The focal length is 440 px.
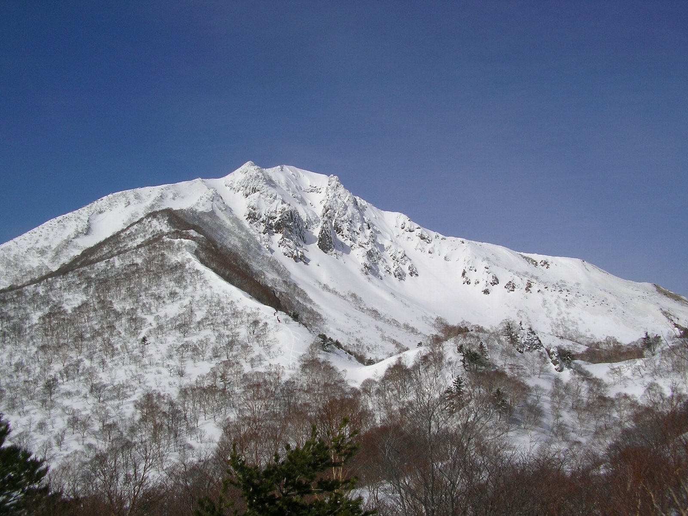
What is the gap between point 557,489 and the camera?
20840 mm

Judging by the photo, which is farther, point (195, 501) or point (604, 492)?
point (195, 501)

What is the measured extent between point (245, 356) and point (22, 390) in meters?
35.0

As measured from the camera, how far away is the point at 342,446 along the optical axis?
1171cm

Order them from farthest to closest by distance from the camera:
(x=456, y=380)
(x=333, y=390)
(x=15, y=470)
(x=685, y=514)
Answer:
(x=333, y=390)
(x=456, y=380)
(x=15, y=470)
(x=685, y=514)

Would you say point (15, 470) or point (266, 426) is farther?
point (266, 426)

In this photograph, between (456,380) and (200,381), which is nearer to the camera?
(456,380)

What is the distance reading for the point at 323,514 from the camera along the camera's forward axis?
10349mm

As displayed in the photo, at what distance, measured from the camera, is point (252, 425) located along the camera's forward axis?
41.7 metres

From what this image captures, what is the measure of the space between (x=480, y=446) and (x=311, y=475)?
1371cm

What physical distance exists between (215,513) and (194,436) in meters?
54.2

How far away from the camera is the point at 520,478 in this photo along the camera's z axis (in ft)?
65.3

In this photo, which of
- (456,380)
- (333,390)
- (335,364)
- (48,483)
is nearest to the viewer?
(48,483)

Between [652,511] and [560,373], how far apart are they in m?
60.8

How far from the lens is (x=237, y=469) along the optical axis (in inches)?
411

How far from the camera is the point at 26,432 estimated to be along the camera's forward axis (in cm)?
5849

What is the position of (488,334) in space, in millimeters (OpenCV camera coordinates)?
(25318, 13561, 76914)

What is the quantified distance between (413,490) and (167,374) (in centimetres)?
6594

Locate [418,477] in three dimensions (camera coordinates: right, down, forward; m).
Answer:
(3.20, 9.43, 18.77)

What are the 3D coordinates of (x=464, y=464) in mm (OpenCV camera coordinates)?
(4510, 7711, 16377)

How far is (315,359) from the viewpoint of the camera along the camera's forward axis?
245 ft

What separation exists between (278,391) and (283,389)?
4.21ft

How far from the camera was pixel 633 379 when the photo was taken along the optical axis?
68029 mm
